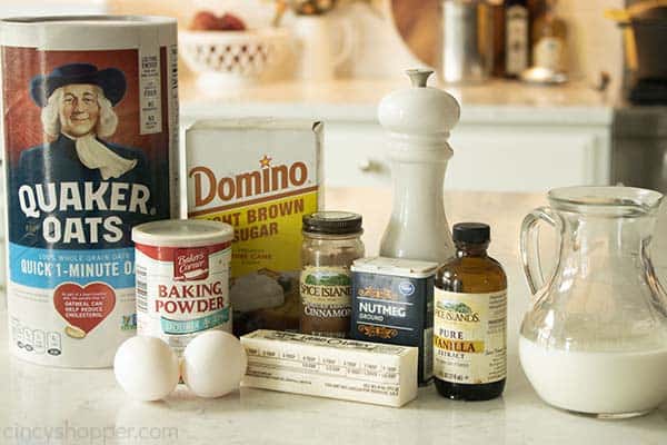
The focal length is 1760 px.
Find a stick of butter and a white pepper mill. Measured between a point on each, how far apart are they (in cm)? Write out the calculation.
Stick of butter: at (330, 367), depth ≈ 128.3 cm
White pepper mill: at (418, 169), depth ≈ 134.9 cm
Offset across the image ≈ 16.1 cm
Depth offset = 134.9 - 128.3 = 6.6 cm
Straight-line distance = sqrt(offset across the image^2 + depth offset^2) = sqrt(16.1^2 + 6.6^2) = 17.4 cm
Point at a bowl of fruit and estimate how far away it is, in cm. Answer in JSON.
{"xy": [234, 50], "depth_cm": 328.5}
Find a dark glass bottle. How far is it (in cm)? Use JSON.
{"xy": [469, 318], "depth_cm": 125.7}
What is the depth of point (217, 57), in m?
3.289
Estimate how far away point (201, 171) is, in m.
1.387
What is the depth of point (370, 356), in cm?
126.6
